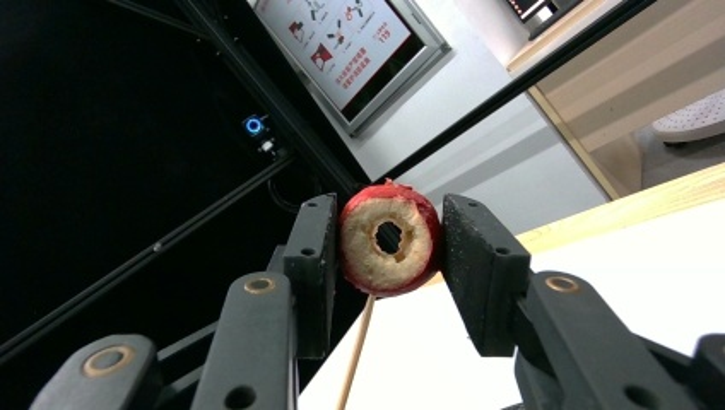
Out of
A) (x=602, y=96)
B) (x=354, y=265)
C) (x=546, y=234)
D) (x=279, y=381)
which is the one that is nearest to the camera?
(x=279, y=381)

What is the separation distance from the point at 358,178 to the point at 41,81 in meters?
1.23

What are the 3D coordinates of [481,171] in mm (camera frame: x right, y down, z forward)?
(559, -153, 1734)

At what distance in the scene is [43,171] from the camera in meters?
1.19

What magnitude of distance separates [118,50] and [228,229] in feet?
2.65

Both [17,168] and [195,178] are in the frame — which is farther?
[195,178]

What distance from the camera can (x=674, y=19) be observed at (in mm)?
1179

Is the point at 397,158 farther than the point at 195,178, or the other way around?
the point at 397,158

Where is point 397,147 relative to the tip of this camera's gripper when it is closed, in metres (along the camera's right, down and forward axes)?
(0.169, -0.288, 1.735)

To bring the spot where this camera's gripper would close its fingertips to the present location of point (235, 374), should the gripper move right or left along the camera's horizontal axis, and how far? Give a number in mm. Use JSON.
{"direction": "left", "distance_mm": 25}

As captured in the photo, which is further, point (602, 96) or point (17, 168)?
point (602, 96)

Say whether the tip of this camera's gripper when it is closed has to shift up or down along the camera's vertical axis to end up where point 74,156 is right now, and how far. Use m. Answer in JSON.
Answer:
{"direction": "up", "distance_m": 0.169}

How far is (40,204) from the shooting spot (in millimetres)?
1158

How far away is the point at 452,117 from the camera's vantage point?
63.98 inches

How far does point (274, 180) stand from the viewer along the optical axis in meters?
1.68

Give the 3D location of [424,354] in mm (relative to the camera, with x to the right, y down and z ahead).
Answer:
(67, 160, 393)

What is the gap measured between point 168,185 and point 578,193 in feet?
5.41

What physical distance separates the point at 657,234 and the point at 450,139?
1054 millimetres

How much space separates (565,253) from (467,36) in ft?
4.24

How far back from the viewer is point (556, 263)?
35.8 cm

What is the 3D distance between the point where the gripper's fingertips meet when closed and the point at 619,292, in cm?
25.0

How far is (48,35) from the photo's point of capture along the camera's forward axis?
1293mm

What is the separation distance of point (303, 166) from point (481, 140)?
824mm

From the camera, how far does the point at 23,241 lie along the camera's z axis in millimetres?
1112

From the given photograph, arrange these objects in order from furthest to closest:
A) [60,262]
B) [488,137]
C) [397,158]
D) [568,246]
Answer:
[397,158]
[488,137]
[60,262]
[568,246]

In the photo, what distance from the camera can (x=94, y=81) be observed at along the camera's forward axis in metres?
1.34

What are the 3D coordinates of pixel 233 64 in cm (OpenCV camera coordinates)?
(-55.3, -60.7, 159.8)
